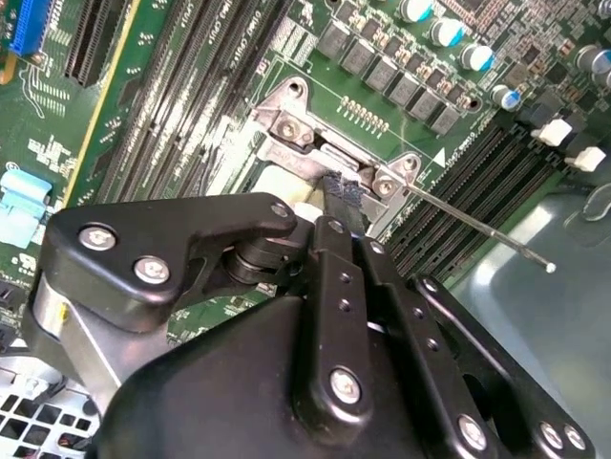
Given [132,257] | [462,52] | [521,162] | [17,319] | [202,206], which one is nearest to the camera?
[132,257]

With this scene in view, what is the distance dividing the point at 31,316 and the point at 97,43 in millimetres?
92

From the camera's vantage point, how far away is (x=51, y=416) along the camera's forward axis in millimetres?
239

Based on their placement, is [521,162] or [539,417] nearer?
[539,417]

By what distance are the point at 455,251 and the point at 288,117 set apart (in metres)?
0.101

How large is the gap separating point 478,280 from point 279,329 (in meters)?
0.139

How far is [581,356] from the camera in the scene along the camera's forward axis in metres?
0.130

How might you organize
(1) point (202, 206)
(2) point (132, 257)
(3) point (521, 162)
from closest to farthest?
1. (2) point (132, 257)
2. (1) point (202, 206)
3. (3) point (521, 162)

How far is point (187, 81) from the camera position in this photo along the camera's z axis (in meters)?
0.136

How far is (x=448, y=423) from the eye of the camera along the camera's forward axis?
0.211ft

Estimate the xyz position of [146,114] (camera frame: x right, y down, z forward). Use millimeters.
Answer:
(-59, -42, 141)

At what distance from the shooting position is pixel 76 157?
152 mm

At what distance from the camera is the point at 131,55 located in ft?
0.366

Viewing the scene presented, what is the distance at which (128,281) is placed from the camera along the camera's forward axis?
64 millimetres

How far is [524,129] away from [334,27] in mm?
77

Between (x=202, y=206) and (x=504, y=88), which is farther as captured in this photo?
(x=504, y=88)

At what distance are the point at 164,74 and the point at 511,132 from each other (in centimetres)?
12.7

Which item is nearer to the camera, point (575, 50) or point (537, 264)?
point (575, 50)

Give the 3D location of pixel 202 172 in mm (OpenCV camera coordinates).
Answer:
(-41, -22, 155)

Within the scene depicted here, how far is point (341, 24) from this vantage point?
0.419 ft

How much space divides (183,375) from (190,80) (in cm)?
11.1

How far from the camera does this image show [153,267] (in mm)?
70

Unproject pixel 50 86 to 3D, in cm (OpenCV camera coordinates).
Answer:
(-9.3, -5.2, 13.8)
